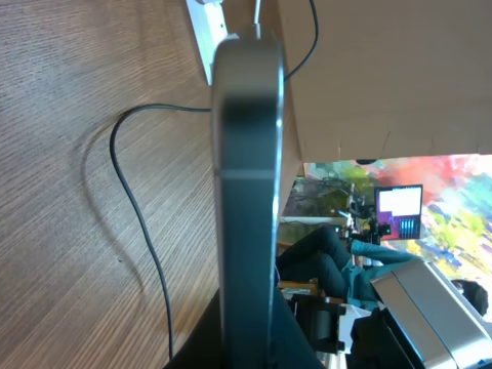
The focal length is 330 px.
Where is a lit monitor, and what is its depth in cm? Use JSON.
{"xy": [398, 209], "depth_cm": 234.5}
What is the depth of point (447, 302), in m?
0.12
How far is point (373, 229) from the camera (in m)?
2.16
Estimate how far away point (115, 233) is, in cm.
29.9
